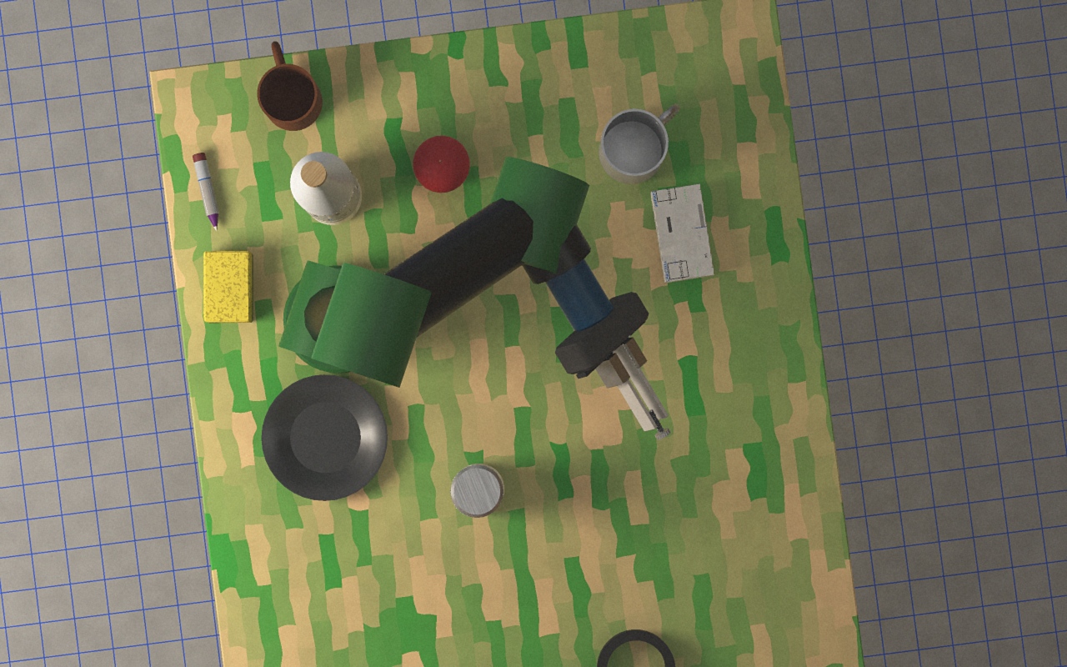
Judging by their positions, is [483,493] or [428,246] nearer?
[428,246]

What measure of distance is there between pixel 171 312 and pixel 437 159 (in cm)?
87.1

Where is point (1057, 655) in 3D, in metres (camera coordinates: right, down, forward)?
(0.812, 0.500, 3.995)

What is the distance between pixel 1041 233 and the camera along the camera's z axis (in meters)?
4.018

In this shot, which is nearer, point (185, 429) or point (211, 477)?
point (211, 477)

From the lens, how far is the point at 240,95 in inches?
132.17

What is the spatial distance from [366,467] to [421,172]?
1.270ft

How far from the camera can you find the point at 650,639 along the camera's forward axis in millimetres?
3309

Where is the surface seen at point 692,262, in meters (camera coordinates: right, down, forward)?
(0.205, -0.092, 3.327)

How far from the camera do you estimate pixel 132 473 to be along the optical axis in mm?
4004

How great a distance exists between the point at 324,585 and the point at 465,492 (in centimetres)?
25.4

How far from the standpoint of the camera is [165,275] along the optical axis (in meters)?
4.015

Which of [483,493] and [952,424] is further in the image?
[952,424]

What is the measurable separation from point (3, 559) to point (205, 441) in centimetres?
79.6

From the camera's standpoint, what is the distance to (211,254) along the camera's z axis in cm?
331.2

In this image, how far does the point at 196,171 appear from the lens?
3.341m

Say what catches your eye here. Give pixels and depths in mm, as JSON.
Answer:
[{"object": "can", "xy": [478, 490], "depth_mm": 3218}, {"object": "mug", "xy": [635, 144], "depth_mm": 3351}]

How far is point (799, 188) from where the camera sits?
3354 mm
